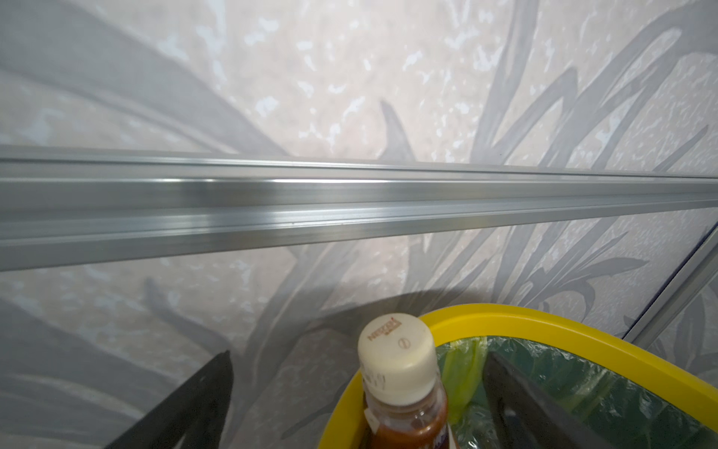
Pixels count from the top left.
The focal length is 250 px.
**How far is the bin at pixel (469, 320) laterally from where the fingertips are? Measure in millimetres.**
right by 83 millimetres

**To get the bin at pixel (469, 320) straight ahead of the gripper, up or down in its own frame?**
down

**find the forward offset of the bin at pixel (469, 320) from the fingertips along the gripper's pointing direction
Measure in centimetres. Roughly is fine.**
about 7 centimetres

